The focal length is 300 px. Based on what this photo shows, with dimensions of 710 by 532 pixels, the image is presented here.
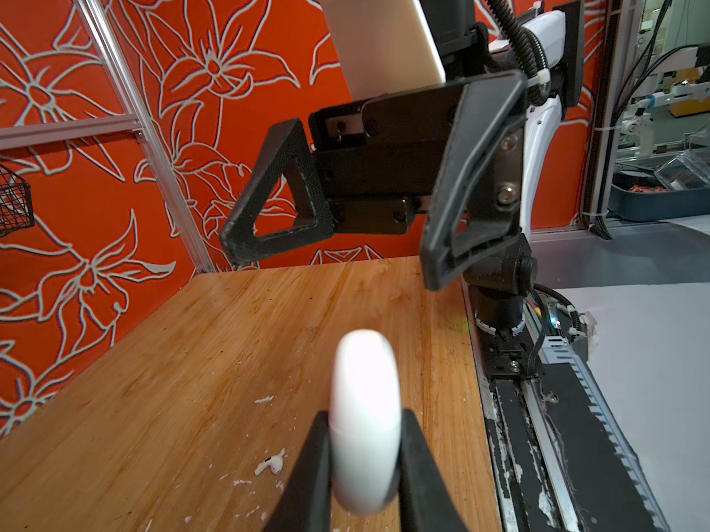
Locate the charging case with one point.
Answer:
(364, 415)

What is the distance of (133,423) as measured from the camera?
453 mm

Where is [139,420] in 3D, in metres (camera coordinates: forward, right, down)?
(0.455, -0.317, 0.212)

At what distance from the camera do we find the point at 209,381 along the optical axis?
493 millimetres

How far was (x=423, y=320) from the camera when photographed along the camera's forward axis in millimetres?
505

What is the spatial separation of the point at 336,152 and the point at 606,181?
0.684m

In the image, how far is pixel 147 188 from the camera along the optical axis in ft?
2.543

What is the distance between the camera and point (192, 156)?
781 millimetres

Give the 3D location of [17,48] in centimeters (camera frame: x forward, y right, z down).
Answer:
(54.0, -60.7, -36.6)

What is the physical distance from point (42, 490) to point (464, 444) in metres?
0.520

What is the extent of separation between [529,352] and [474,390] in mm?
95

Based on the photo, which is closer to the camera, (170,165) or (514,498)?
(514,498)

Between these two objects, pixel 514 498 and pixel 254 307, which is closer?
pixel 514 498

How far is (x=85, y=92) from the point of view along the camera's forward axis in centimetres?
64.5

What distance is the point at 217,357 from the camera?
0.537m

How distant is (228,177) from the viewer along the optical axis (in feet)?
2.585

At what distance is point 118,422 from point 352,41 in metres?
0.572
